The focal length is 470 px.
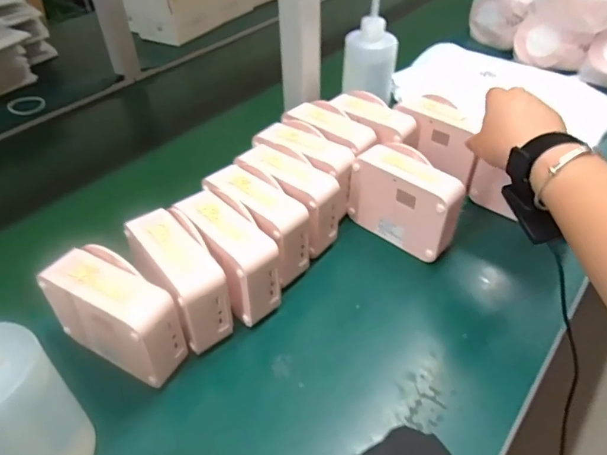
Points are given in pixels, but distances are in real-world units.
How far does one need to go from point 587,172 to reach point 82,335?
0.465m

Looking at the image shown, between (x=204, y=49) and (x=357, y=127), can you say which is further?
(x=204, y=49)

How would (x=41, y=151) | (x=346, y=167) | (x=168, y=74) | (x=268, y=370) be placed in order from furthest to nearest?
(x=168, y=74)
(x=41, y=151)
(x=346, y=167)
(x=268, y=370)

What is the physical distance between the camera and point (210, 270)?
421 mm

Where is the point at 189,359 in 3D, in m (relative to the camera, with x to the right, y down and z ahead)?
(-0.112, 0.129, 0.460)

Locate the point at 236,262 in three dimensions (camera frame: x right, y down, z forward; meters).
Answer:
(-0.060, 0.031, 0.427)

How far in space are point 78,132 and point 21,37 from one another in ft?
0.606

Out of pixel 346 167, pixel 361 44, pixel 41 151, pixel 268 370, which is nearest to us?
pixel 268 370

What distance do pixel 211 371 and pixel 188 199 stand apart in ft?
0.567

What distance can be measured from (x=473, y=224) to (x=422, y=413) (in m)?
0.275

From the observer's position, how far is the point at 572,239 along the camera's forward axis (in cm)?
38.4

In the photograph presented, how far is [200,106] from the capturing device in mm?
1118

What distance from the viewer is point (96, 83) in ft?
2.986

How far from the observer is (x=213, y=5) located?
107.0 centimetres

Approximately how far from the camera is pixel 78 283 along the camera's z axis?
402 millimetres

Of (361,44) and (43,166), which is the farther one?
(43,166)

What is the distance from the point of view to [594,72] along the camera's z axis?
2.795ft

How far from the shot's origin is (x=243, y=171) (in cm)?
52.0

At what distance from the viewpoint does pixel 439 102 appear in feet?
2.062

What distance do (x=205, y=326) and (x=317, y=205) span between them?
0.552ft

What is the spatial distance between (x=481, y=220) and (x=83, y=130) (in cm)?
72.5

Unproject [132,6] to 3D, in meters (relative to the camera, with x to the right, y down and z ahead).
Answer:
(-0.366, -0.475, 1.007)
